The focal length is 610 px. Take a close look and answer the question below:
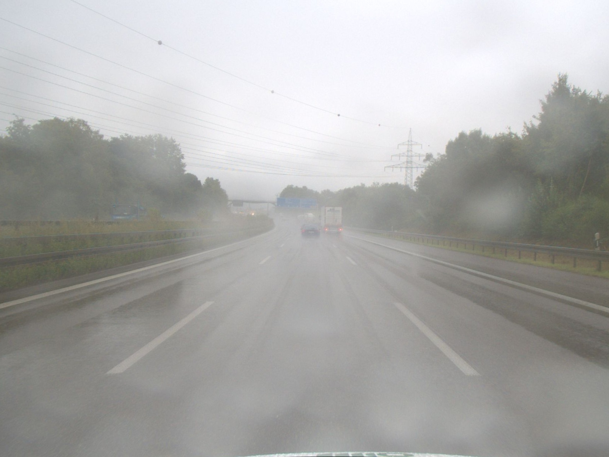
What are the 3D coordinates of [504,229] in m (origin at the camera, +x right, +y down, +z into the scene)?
(14.36, 0.06, 43.57)

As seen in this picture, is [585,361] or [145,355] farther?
[145,355]

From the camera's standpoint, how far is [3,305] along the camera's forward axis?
1151 centimetres

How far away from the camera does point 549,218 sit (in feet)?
121

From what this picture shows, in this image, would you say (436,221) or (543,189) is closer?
(543,189)

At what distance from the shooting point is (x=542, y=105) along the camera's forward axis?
51435mm

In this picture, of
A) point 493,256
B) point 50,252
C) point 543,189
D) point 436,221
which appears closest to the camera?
point 50,252

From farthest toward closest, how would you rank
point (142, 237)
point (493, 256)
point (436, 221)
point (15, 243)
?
1. point (436, 221)
2. point (493, 256)
3. point (142, 237)
4. point (15, 243)

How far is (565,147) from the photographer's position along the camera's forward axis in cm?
4006

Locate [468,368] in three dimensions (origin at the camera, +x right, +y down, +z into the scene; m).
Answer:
(1.77, 1.44, 6.56)

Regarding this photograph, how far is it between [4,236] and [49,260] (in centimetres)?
223

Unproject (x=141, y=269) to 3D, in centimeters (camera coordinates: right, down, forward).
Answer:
(-544, 129, 2081)

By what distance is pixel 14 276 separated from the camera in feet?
45.6

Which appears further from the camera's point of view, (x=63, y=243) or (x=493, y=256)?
(x=493, y=256)

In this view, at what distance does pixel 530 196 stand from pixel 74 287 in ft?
104

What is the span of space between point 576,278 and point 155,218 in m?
23.9

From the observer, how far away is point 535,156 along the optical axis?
47.7 metres

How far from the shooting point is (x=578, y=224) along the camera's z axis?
32.9 m

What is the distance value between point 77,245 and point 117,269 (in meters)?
2.58

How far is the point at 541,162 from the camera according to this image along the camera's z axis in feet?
143

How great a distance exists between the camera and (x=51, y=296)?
13146 mm

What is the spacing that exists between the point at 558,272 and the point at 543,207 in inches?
758

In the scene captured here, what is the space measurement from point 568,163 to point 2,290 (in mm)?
37944
